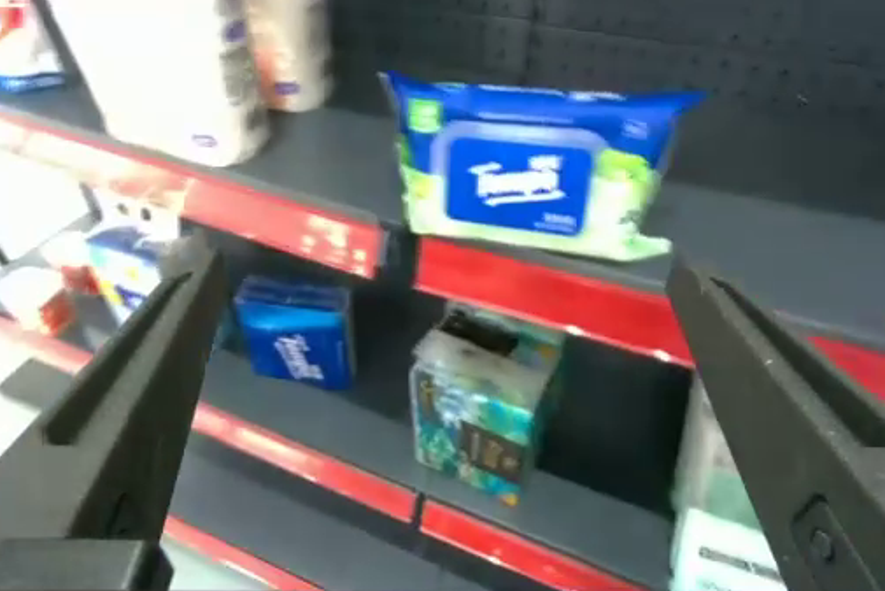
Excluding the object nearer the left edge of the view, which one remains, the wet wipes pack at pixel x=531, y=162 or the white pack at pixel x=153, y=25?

the wet wipes pack

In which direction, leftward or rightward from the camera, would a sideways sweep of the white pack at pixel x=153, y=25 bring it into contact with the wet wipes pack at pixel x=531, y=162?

rightward

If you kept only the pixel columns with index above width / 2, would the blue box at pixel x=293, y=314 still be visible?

no

